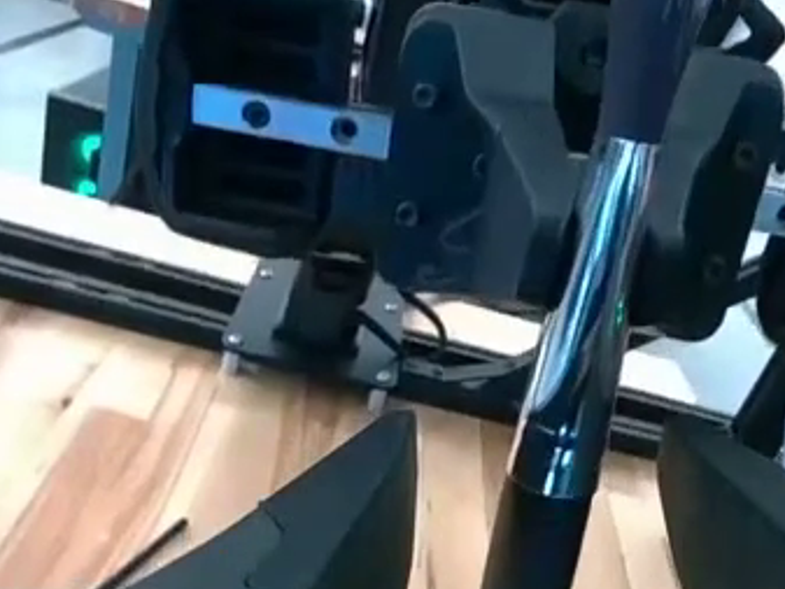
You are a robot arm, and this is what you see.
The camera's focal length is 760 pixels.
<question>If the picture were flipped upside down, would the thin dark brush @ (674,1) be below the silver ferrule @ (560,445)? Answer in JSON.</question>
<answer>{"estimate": "yes"}</answer>
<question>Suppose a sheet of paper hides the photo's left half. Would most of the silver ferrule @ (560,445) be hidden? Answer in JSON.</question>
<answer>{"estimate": "no"}</answer>
